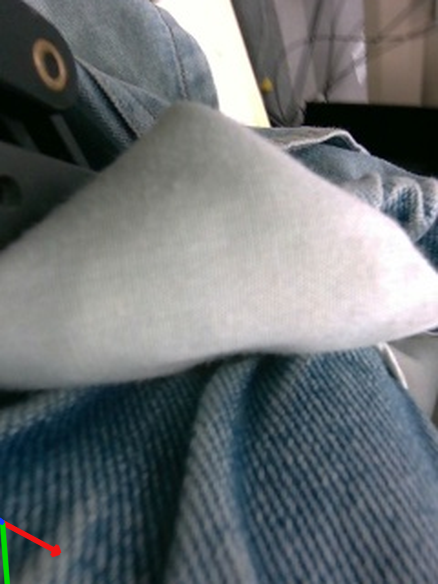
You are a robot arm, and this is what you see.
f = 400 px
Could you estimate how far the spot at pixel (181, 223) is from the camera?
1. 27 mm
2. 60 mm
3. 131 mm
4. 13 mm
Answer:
2
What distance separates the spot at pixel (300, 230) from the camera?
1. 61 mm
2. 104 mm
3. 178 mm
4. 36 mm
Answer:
1
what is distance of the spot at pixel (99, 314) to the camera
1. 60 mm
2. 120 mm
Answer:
1
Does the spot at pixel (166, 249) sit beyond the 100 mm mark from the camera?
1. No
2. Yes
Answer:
1
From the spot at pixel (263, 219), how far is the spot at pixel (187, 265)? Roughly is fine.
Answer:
14 mm
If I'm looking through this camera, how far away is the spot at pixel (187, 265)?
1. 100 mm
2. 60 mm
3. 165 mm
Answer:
2
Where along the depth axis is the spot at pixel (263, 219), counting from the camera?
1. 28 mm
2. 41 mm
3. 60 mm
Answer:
3
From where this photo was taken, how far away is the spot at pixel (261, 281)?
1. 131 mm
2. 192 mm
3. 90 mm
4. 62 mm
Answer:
4
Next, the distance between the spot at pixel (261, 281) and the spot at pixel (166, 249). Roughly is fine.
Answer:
15 mm
